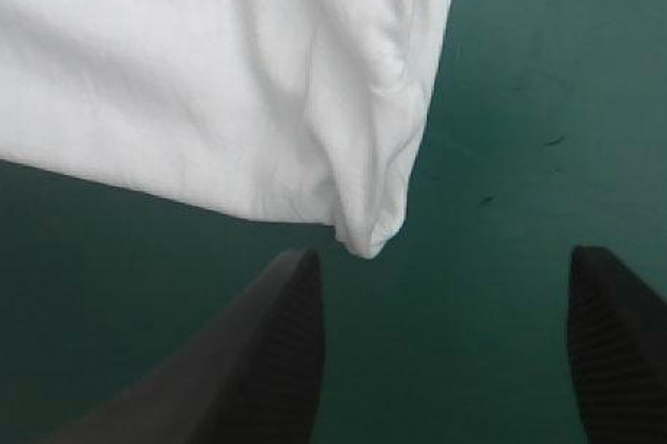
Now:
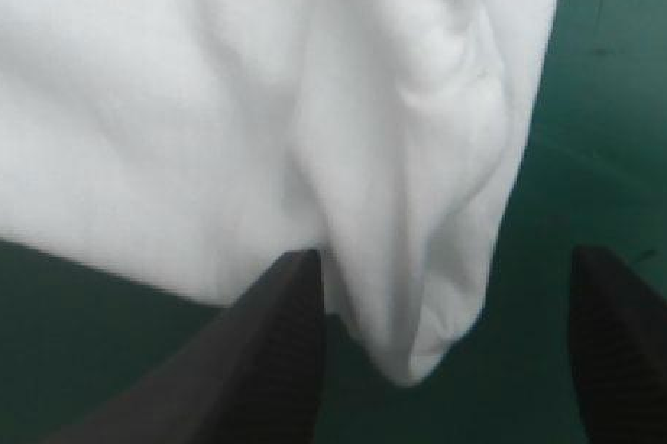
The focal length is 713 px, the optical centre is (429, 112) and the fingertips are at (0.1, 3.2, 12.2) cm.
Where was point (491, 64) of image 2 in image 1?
[415, 76]
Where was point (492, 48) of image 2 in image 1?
[414, 69]
